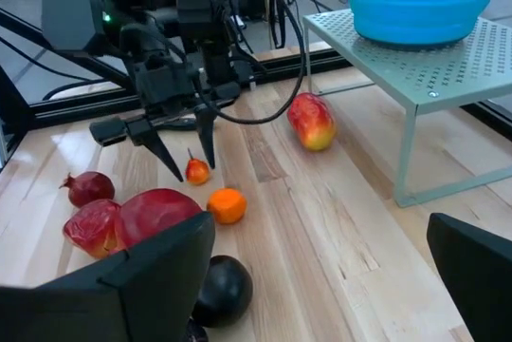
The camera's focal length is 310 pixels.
Operator: Figure out the three-component gripper-frame offset to the perforated metal stand at <504, 62>. Reply in plain English.
Robot: In the tool frame, the perforated metal stand at <504, 62> is offset from the fingertips by 21 cm right, 5 cm up and 24 cm forward.
Operator: What translation, sideways and vertical only, points the jaws at the blue bowl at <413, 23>? Reply in plain English.
Robot: To point right at the blue bowl, I need to shift 11 cm right and 9 cm up.
Operator: How far forward of the tool tip is the blue bowl, along the tool axis? Reply in plain English.
Robot: Along the gripper's pointing direction, the blue bowl lies ahead of the fingertips by 26 cm.
